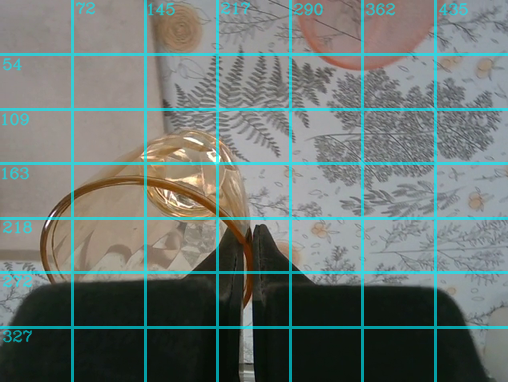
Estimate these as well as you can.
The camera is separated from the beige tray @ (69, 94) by 294 millimeters.
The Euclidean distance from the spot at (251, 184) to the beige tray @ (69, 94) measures 192 millimeters.
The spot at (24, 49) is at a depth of 285 millimeters.
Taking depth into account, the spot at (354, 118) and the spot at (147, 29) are 195 millimeters apart.
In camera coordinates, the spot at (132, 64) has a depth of 279 millimeters.
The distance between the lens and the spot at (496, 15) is 240 millimeters.
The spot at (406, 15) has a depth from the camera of 246 millimeters.
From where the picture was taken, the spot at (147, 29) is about 267 millimeters away.
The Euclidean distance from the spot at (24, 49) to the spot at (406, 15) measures 334 millimeters.
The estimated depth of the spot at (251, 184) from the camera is 308 millimeters.
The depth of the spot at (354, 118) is 277 millimeters.
